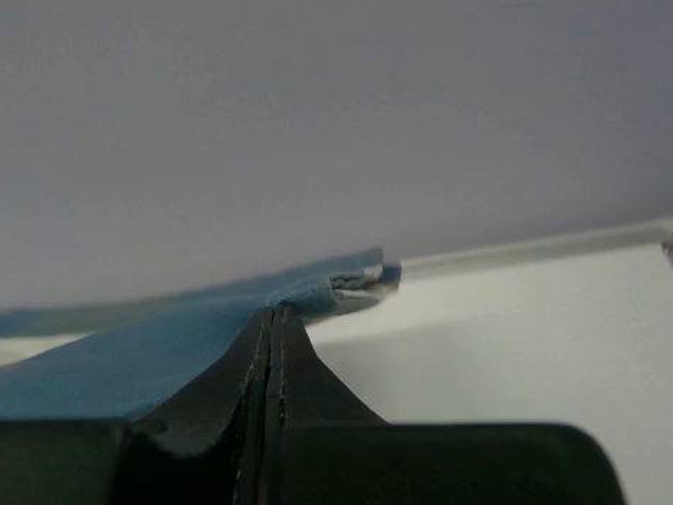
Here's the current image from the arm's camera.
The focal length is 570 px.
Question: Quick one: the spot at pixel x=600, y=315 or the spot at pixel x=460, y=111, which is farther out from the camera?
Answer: spot at pixel x=600, y=315

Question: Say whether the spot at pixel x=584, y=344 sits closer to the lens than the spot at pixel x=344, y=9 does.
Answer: no

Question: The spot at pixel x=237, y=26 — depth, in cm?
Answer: 43.8

